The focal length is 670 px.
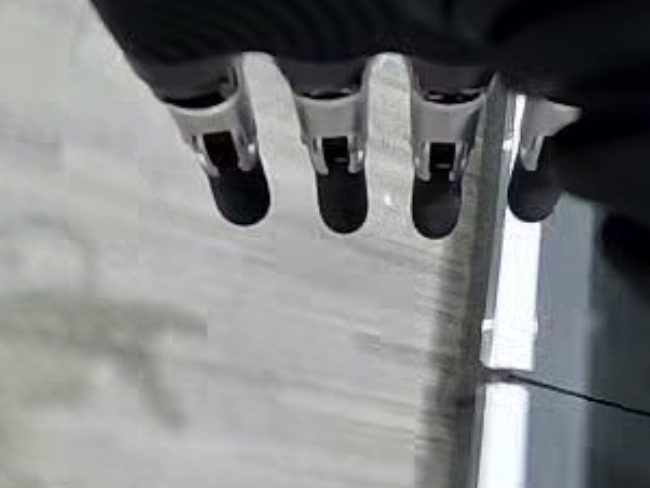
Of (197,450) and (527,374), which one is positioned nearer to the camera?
(527,374)

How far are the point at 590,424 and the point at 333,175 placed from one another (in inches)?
16.59

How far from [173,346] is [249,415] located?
0.090m

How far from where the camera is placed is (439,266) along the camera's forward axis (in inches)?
27.14

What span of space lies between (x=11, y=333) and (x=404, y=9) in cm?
59.3

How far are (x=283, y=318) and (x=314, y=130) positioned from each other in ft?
1.608

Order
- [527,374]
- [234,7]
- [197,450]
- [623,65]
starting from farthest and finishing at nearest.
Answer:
[197,450] → [527,374] → [234,7] → [623,65]

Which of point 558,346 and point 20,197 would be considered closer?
point 558,346

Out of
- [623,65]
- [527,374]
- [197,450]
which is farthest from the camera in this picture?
[197,450]

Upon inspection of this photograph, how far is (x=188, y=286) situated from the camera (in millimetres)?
635

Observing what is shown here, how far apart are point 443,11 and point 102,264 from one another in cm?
59.6

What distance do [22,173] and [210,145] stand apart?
1.760 feet

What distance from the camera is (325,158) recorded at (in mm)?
177

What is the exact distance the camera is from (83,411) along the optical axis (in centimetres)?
58.8

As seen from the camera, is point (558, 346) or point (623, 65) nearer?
point (623, 65)

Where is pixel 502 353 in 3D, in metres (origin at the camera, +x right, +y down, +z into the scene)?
(0.141, 0.087, 0.517)

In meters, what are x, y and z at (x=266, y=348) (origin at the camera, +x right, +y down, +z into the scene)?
(-0.053, 0.098, 0.630)

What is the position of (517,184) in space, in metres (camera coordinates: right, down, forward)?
(0.040, -0.012, 0.136)

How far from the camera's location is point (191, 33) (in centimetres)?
8.9

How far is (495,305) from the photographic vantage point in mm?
534

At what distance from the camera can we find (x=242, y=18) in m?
0.085

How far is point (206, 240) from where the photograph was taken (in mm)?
652

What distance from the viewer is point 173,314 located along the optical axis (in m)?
0.625
